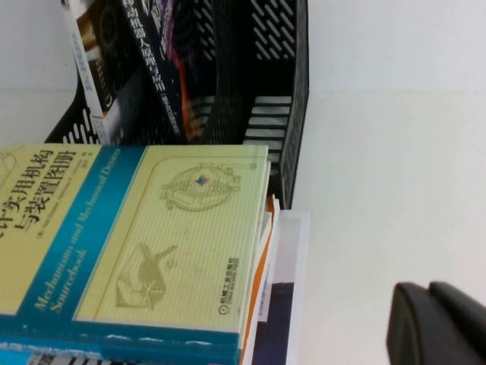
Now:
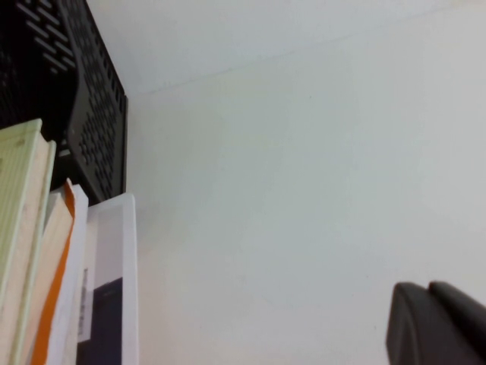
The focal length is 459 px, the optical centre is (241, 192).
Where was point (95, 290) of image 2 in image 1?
[273, 284]
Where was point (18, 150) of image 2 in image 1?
[252, 172]
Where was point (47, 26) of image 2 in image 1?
[268, 21]
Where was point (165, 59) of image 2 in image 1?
[354, 69]
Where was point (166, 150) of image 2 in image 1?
[334, 160]
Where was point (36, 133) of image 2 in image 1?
[264, 160]
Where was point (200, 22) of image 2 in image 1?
[400, 47]
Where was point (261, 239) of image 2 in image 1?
[399, 279]
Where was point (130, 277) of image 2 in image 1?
[299, 284]
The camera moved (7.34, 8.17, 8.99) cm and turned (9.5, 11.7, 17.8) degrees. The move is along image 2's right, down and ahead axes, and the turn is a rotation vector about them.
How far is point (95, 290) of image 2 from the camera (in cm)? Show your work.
In image 1: (273, 284)
Lens distortion: small
With the camera's turn undone = (273, 284) rotated by (-9.5, -11.7, -17.8) degrees = (220, 365)
Disparity in x = 220 − 95 = 125 px
Pixels from centre = 220 − 241 = -21 px
Depth = (focal length × move right − pixels from centre × move ahead) ÷ disparity = (459 × 7.34 − (-21) × 8.99) ÷ 125 = (3369.06 − (-188.79)) ÷ 125 = 3557.85 ÷ 125 = 28.5 cm
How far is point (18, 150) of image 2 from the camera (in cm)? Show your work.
In image 1: (252, 172)
Lens distortion: small
With the camera's turn undone = (252, 172) rotated by (-9.5, -11.7, -17.8) degrees = (164, 260)
Disparity in x = 164 − 18 = 146 px
Pixels from centre = 164 − 241 = -77 px
Depth = (focal length × move right − pixels from centre × move ahead) ÷ disparity = (459 × 7.34 − (-77) × 8.99) ÷ 146 = (3369.06 − (-692.23)) ÷ 146 = 4061.29 ÷ 146 = 27.8 cm
